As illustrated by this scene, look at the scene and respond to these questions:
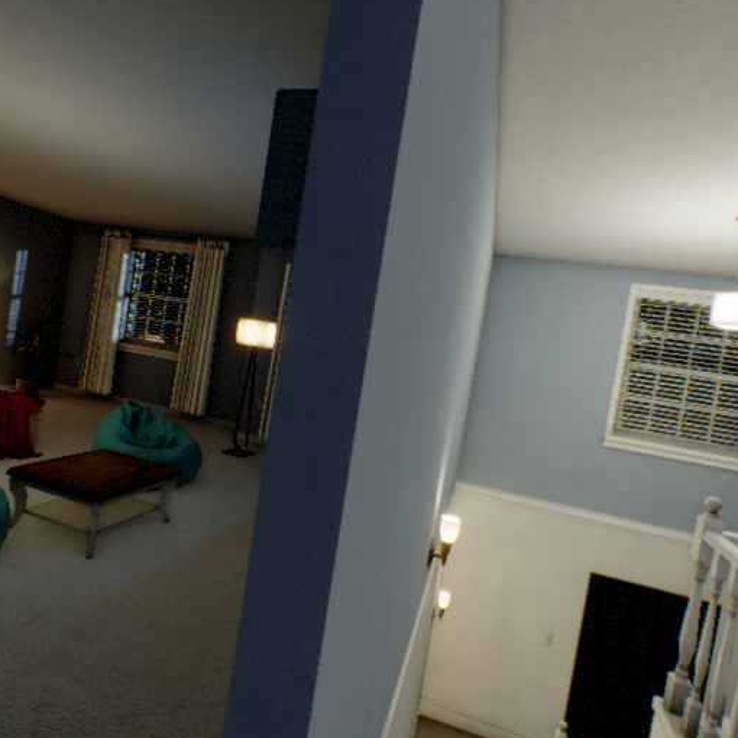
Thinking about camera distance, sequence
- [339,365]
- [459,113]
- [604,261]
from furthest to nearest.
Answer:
[604,261], [459,113], [339,365]

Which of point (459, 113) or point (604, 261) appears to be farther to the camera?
point (604, 261)

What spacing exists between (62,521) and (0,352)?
4.77m

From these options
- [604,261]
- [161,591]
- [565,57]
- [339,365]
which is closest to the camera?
[339,365]

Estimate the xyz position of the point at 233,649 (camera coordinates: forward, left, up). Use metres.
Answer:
(1.98, 0.58, -1.19)

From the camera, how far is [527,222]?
11.9 ft

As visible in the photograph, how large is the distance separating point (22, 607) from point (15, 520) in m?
0.86

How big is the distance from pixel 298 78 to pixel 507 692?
5713 millimetres

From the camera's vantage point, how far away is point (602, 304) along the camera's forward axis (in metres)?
4.60

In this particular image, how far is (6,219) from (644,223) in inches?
280

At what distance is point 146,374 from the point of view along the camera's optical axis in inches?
256

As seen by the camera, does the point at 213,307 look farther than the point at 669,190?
Yes

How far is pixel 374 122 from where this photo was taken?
1.91 feet

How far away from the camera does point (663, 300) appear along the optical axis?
14.6ft

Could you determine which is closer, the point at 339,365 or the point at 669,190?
the point at 339,365

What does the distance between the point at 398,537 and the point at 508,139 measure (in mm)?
2072

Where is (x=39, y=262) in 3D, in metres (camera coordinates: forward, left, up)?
(6.36, 4.58, 1.48)

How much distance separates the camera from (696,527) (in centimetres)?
204

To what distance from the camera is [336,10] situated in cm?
59

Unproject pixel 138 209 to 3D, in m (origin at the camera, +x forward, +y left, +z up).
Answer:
(5.27, 2.66, 1.84)

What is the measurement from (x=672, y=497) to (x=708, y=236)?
249 cm

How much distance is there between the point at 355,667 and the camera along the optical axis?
873 mm

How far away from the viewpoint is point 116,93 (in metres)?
2.47
